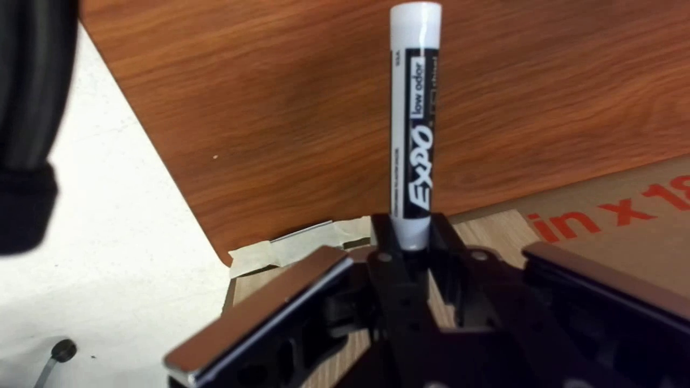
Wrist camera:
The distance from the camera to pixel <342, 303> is 11.8 cm.
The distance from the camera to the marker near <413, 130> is 13.7 cm.
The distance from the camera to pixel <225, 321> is 9.6 cm.
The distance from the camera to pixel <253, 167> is 26.1 cm.
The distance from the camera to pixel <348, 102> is 24.1 cm.
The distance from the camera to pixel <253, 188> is 27.0 cm.
